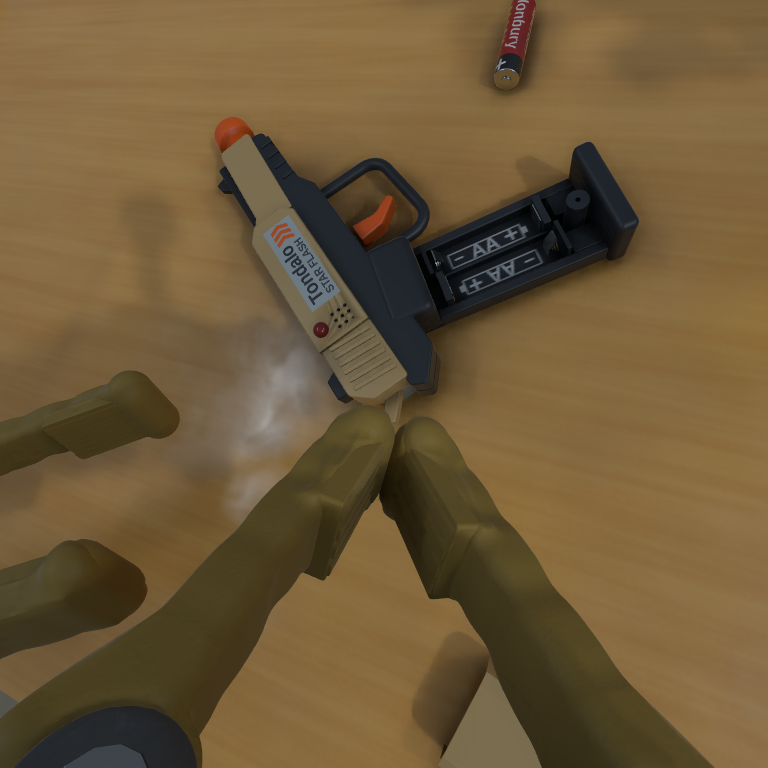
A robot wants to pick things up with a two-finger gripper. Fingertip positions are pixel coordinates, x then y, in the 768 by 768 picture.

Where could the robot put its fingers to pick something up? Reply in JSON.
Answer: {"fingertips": [[386, 223], [445, 196]]}

